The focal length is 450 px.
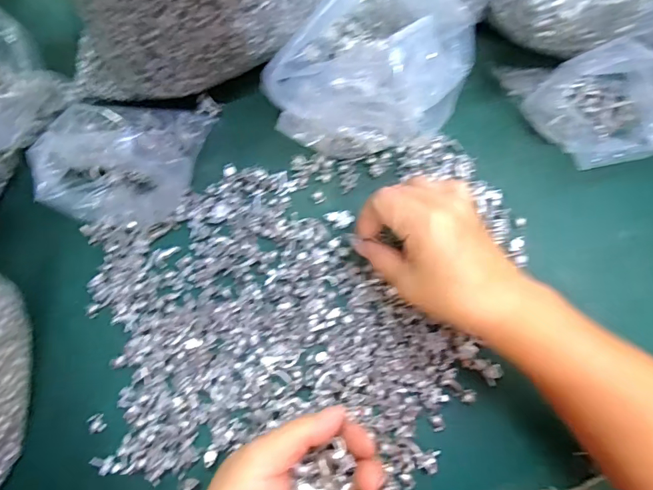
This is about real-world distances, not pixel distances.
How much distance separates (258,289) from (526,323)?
191 mm

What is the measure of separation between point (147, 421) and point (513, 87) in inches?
16.65

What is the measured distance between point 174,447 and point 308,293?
149 millimetres

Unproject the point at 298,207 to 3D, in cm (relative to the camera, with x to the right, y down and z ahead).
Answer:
(-2.5, -3.2, 38.6)

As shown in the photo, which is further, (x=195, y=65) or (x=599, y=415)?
(x=195, y=65)

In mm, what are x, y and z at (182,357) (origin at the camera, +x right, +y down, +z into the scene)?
(-110, 85, 334)

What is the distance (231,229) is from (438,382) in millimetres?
203

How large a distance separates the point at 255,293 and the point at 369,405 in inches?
4.72

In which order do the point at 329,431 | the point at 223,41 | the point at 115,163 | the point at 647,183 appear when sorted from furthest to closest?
1. the point at 647,183
2. the point at 115,163
3. the point at 223,41
4. the point at 329,431

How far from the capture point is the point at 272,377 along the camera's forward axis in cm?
33.4

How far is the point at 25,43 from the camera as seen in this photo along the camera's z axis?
1.113ft

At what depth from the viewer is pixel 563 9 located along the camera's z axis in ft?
1.11

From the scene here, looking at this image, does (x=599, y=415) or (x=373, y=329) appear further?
(x=373, y=329)

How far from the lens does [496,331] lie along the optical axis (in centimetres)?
28.1

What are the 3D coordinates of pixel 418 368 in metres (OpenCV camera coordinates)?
(0.069, 0.094, 0.349)

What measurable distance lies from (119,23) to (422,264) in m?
0.27

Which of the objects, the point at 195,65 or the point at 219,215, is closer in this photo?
the point at 195,65

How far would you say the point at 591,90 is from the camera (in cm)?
42.4

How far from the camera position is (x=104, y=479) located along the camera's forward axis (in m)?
0.31

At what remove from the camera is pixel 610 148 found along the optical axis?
38.5cm

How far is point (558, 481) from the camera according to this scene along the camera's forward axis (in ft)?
1.10

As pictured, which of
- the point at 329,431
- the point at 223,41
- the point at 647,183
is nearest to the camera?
the point at 329,431

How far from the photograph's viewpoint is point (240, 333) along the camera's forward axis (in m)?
0.34
